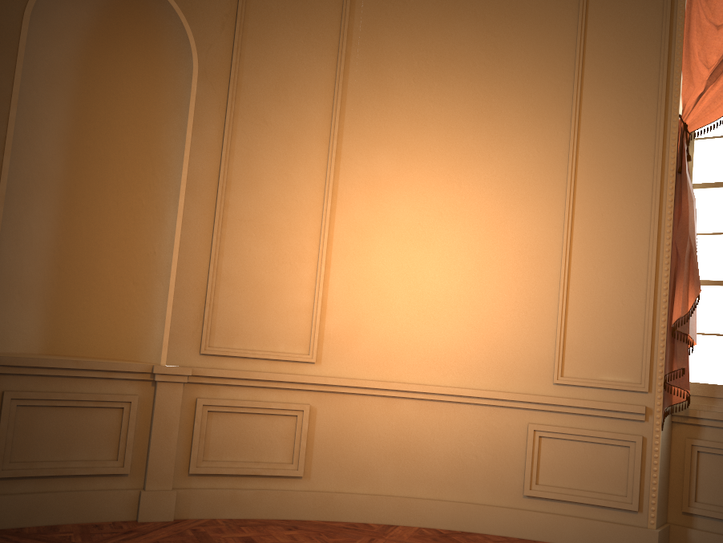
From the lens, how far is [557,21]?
4683 mm

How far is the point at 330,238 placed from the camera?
4.60m

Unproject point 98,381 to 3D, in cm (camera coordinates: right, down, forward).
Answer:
(-147, 62, 408)

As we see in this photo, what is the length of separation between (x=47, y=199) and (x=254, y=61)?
59.2 inches

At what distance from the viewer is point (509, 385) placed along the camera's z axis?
14.6ft

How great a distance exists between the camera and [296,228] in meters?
4.56

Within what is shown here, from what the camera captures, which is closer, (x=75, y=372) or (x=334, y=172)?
(x=75, y=372)

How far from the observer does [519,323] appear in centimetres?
450

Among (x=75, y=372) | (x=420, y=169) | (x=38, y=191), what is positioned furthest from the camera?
(x=420, y=169)

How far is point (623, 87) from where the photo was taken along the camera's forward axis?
4494 millimetres

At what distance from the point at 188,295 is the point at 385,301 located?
1220mm

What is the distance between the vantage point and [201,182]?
4402mm

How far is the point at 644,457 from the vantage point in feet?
13.6

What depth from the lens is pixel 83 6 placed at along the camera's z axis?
14.5 feet

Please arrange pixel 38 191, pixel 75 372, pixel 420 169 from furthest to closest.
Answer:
pixel 420 169, pixel 38 191, pixel 75 372

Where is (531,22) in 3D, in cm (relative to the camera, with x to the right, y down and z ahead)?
(113, -166, 472)

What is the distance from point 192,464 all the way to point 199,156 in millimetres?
1850

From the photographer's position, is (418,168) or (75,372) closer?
(75,372)

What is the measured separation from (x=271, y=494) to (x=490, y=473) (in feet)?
4.49

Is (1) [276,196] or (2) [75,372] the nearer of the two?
(2) [75,372]

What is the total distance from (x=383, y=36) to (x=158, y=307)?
228cm

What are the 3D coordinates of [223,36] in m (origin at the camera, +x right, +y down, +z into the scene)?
(-0.85, -1.45, 4.51)

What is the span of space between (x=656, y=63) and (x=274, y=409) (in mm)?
3232
